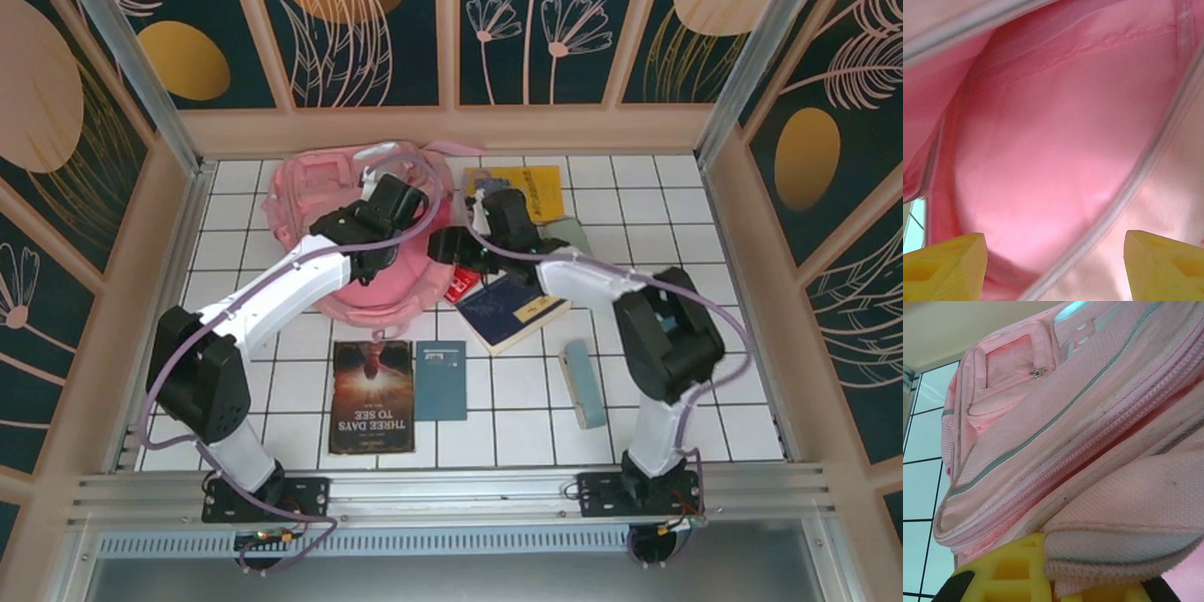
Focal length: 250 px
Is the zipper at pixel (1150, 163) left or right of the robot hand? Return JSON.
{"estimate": "right"}
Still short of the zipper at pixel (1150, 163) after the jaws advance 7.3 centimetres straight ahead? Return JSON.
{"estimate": false}
